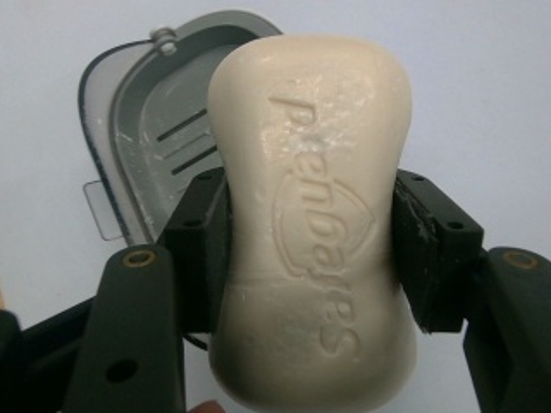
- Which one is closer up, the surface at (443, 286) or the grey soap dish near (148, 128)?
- I'd say the surface at (443, 286).
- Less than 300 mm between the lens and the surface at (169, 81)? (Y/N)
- Y
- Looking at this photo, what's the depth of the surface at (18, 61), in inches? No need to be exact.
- The depth is 8 in.
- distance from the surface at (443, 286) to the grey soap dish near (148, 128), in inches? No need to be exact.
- My estimate is 5 in.
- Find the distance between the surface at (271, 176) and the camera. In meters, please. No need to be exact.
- Roughly 0.08 m.
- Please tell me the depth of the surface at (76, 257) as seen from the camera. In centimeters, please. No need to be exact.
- Estimated at 18 cm.
